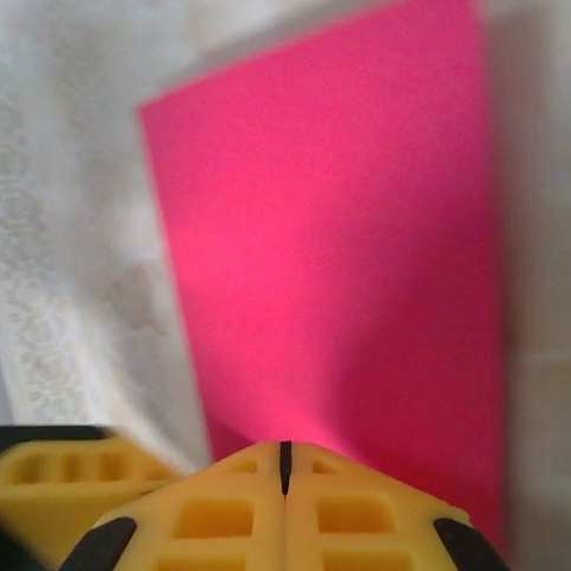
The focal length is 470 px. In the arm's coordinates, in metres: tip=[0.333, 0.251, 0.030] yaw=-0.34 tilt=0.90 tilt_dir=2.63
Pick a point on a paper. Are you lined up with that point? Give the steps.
Paper: pixel (344, 237)
Where the gripper would land if it went straight down: (365, 424)
Offset right in the image ≈ -0.008 m
Offset up in the image ≈ 0.042 m
Image right, in the arm's axes = (cos(yaw), sin(yaw)) = (cos(-0.34), sin(-0.34)) = (0.943, -0.333)
Image up, in the arm's axes = (-sin(yaw), cos(yaw)) = (0.333, 0.943)
Move = offset right × image right + offset up × image up = -0.008 × (0.943, -0.333) + 0.042 × (0.333, 0.943) = (0.006, 0.042) m
Target = tip + move = (0.333, 0.251) + (0.006, 0.042) = (0.339, 0.293) m
Distance to move = √(0.006² + 0.042²) = 0.042 m
Lined up (within 0.02 m)? 0.042 ≥ 0.02, so no
